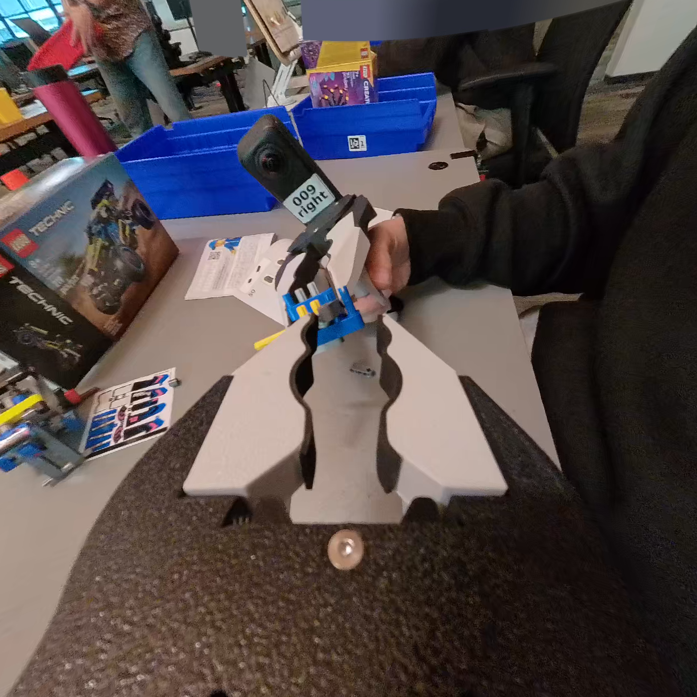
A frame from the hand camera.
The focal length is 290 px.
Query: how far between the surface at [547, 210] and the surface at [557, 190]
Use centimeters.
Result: 2.4
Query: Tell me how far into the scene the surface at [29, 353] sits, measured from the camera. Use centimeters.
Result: 27.4
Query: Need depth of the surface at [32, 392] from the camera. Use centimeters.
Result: 26.6
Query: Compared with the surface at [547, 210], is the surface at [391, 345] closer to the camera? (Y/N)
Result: Y
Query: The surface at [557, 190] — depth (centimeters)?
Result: 29.2
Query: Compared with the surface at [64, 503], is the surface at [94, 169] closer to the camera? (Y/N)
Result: N
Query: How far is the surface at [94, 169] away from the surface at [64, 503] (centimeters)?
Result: 35.1
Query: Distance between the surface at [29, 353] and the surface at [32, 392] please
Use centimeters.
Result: 3.8
